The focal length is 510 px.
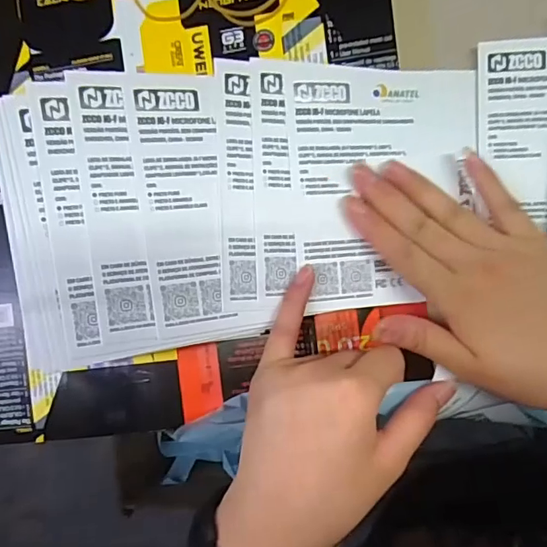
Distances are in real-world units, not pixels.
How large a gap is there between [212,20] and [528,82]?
17.7cm

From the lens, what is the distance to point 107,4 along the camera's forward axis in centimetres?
30.9

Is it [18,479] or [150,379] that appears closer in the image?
[150,379]

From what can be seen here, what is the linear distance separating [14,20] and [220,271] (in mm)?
211

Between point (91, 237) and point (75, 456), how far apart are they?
1.223 metres

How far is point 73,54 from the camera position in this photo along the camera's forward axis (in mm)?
312

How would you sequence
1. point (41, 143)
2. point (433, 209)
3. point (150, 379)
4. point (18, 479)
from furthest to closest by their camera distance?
point (18, 479), point (150, 379), point (433, 209), point (41, 143)

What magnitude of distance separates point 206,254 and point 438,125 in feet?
0.463

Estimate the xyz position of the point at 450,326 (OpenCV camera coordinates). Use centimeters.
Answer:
(8.3, 2.5, 23.4)

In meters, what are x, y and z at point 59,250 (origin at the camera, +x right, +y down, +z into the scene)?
(-0.094, -0.010, 0.226)

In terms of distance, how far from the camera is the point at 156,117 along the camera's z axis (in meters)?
0.238

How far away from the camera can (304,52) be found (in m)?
0.291

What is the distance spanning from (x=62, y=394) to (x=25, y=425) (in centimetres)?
3.1

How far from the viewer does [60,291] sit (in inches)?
8.90

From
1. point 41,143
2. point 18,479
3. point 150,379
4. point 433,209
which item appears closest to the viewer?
point 41,143

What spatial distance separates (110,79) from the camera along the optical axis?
0.766ft

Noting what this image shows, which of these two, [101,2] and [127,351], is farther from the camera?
[101,2]

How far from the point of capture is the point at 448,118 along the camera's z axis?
27.2 centimetres

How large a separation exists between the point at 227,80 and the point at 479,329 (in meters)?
0.167

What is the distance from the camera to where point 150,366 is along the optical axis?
0.301 metres

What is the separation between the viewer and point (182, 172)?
0.792 feet

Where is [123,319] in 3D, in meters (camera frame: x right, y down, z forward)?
(-0.068, 0.021, 0.232)
